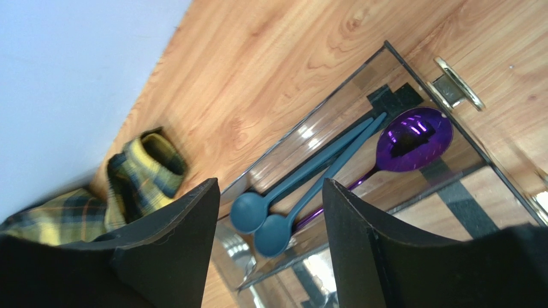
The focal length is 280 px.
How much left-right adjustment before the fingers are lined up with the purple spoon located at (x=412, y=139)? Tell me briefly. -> It's 3.8 inches right.
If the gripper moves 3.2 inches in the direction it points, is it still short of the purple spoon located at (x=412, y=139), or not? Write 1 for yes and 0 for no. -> 0
